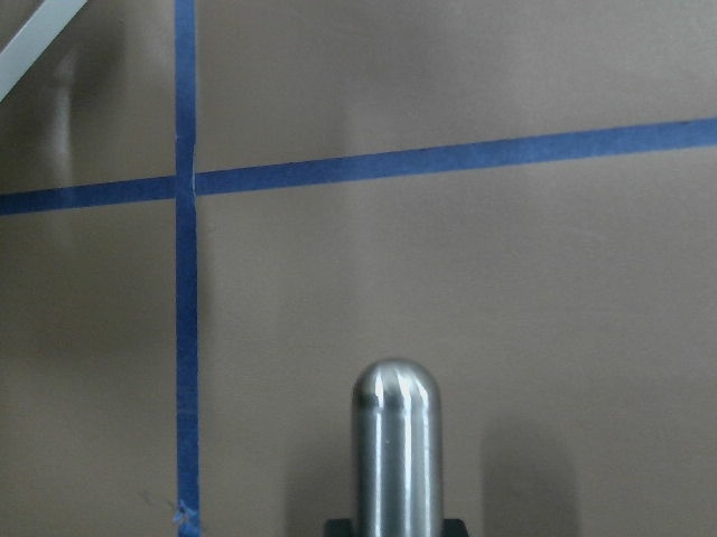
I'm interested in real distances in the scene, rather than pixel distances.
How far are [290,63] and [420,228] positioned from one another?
0.086m

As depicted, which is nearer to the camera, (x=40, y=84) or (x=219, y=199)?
(x=219, y=199)

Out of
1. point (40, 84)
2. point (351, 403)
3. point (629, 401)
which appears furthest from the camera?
point (40, 84)

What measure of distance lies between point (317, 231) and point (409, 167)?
0.042 meters

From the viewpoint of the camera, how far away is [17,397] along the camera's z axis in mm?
227

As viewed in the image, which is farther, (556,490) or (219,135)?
(219,135)

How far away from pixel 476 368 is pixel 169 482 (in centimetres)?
12.9

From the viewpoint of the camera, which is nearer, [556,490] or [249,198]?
[556,490]

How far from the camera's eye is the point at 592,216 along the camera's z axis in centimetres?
17.8

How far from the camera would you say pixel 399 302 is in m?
0.191

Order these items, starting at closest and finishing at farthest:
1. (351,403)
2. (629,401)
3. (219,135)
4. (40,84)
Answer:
(629,401) → (351,403) → (219,135) → (40,84)

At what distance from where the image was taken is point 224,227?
21.0 cm

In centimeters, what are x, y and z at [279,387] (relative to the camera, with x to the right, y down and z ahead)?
(-3.0, 4.4, 19.9)

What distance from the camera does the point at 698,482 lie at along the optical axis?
0.164m

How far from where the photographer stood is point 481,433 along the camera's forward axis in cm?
18.1

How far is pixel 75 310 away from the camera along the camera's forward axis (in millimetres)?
223

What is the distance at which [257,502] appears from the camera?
19.7 cm

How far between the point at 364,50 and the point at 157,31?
0.309 ft

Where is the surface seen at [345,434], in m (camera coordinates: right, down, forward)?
(-0.005, 0.060, 0.192)

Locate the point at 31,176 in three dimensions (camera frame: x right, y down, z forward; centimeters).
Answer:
(-14.8, -4.3, 23.5)

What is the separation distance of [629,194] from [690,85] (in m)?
0.042

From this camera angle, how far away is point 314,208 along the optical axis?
0.202 m

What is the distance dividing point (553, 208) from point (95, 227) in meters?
0.186
